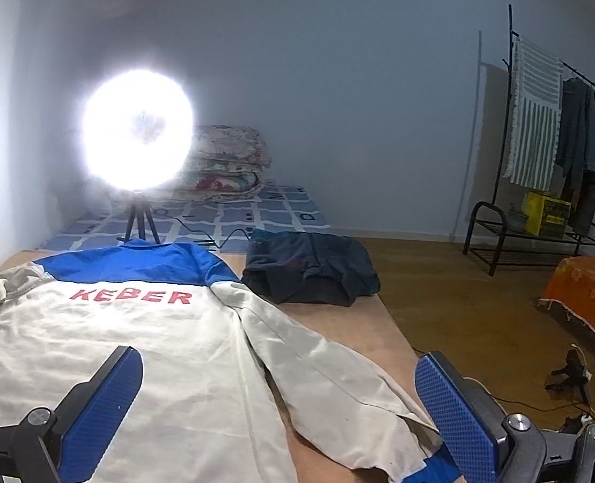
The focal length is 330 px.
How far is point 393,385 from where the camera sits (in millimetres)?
458

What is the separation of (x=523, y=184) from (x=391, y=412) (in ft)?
7.66

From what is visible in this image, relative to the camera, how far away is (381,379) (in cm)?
47.4

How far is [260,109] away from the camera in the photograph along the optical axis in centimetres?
197.2

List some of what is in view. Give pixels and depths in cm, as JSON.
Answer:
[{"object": "dark garment", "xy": [311, 268], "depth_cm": 72.0}, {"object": "clothes rack", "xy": [509, 87], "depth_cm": 179.3}]

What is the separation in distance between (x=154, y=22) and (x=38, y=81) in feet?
4.08

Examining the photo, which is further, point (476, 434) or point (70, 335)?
point (70, 335)

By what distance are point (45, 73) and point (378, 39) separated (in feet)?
6.60

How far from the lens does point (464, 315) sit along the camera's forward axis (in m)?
1.53

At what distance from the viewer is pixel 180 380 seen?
1.454ft

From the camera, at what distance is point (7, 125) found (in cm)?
62.2

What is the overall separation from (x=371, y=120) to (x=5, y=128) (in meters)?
2.08

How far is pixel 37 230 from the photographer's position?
2.829 ft

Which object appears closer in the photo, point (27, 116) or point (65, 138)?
point (27, 116)

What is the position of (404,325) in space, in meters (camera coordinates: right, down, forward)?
(0.492, 0.378, 1.421)

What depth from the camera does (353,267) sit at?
0.76 metres

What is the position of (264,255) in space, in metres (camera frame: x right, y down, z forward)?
(-0.075, 0.033, 0.753)

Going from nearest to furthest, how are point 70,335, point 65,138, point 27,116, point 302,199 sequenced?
point 70,335
point 27,116
point 65,138
point 302,199
